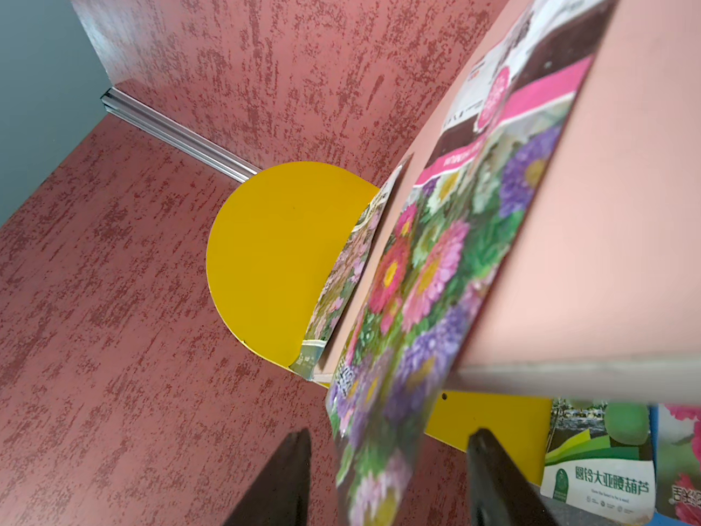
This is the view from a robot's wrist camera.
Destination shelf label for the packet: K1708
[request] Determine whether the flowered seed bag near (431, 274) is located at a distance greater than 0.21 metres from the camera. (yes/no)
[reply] No
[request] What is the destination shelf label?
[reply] K1708
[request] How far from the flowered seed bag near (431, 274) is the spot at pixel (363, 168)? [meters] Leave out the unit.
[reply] 0.529
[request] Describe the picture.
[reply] A gripper's dark fingers are around a colourful flowered packet beside a pale pink block, with a yellow disc, more packets and a mottled reddish surface around them.
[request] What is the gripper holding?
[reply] A flowered seed packet
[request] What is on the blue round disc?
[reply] The round disc is yellow, not blue, and a flowered packet is on it.
